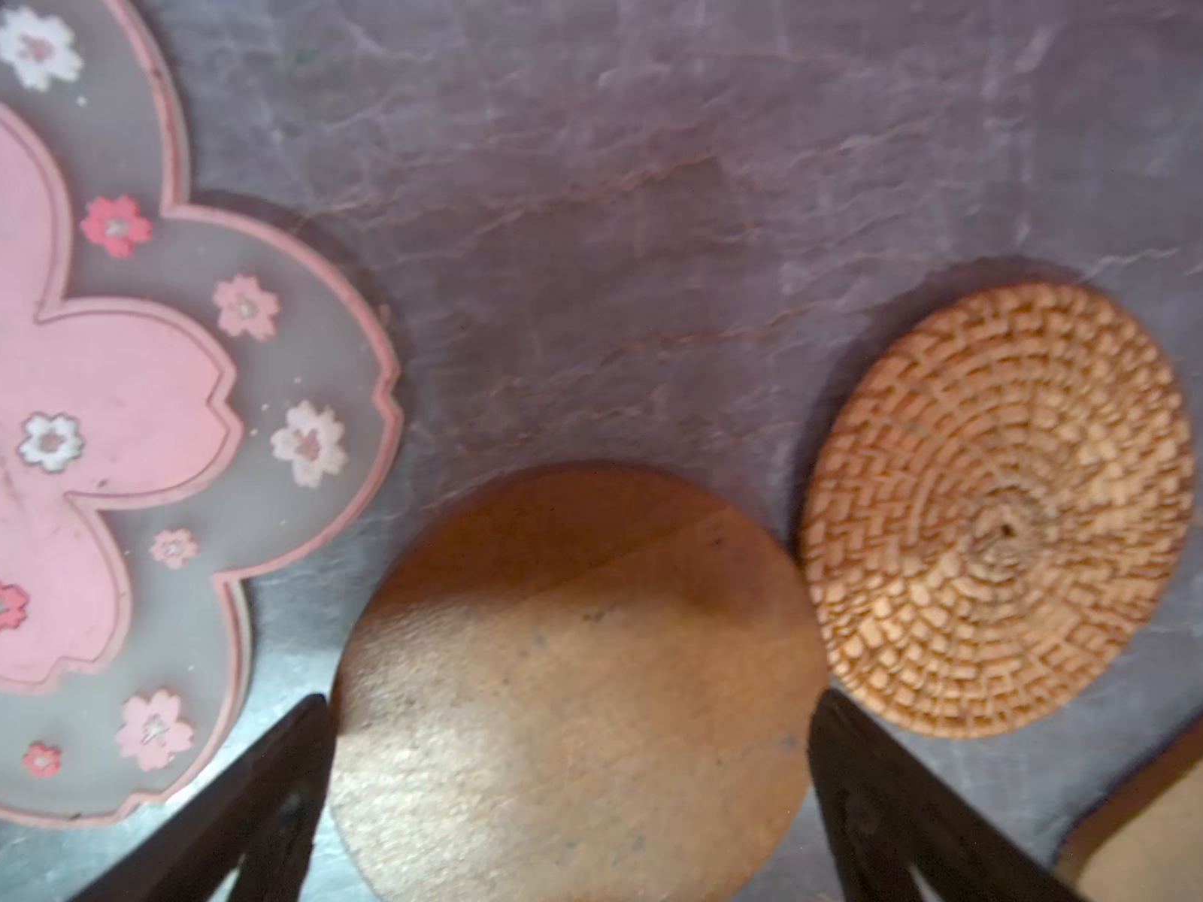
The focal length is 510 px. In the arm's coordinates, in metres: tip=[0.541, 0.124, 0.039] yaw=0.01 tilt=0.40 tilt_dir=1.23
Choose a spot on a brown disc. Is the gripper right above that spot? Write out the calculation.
Brown disc: at (578, 594)
Where the gripper would land: (559, 696)
Gap right in the image ≈ 0.003 m
Gap up in the image ≈ 0.020 m
Image right, in the arm's axes = (cos(yaw), sin(yaw)) = (cos(0.01), sin(0.01)) = (1.000, 0.010)
Image up, in the arm's axes = (-sin(yaw), cos(yaw)) = (-0.010, 1.000)
Move = gap right * image right + gap up * image up = 0.003 * (1.000, 0.010) + 0.020 * (-0.010, 1.000) = (0.003, 0.020) m
Target = tip + move = (0.541, 0.124) + (0.003, 0.020) = (0.544, 0.144) m
Distance to move = sqrt(0.003^2 + 0.020^2) = 0.02022 m
Lined up (within 0.02 m)? 0.02022 >= 0.02, so no
